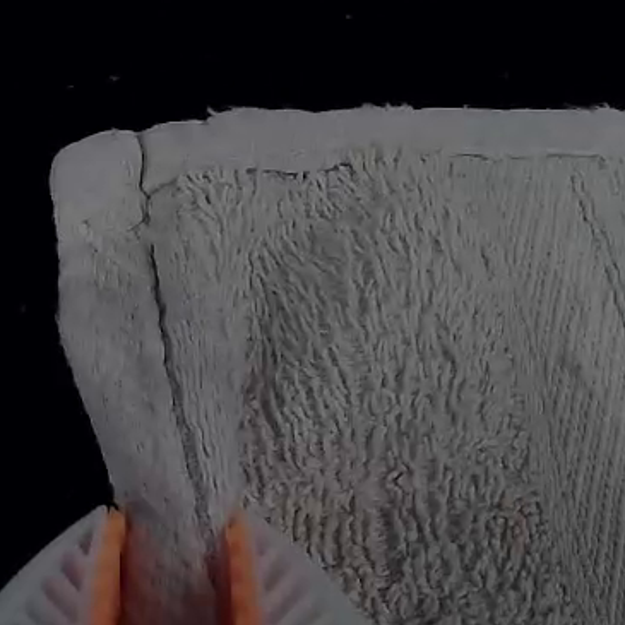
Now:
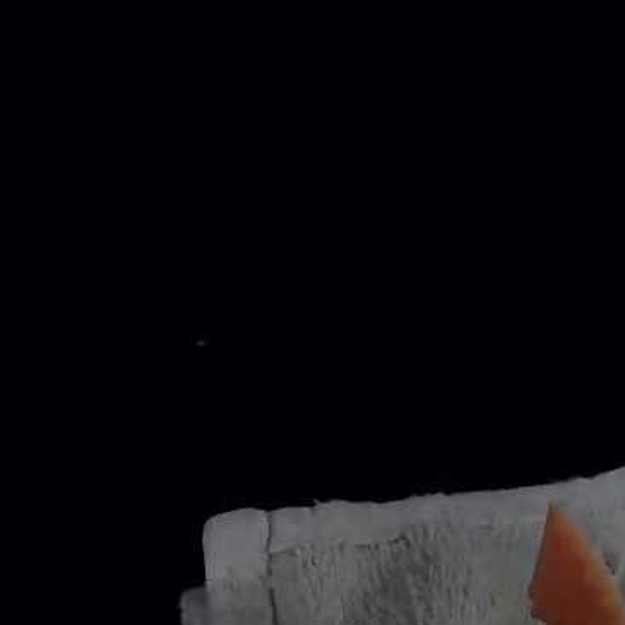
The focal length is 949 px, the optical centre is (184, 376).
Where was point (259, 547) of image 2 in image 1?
moved
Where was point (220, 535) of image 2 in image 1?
moved
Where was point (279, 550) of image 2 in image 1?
moved
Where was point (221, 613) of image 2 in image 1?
moved
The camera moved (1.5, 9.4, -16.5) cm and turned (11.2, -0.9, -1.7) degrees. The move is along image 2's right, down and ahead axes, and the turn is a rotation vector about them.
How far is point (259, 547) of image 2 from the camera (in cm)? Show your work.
In image 1: it moved, so can't triangulate
Estimated depth ≈ 17.1 cm
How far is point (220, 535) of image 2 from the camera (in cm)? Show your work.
In image 1: it moved, so can't triangulate
Estimated depth ≈ 17.3 cm
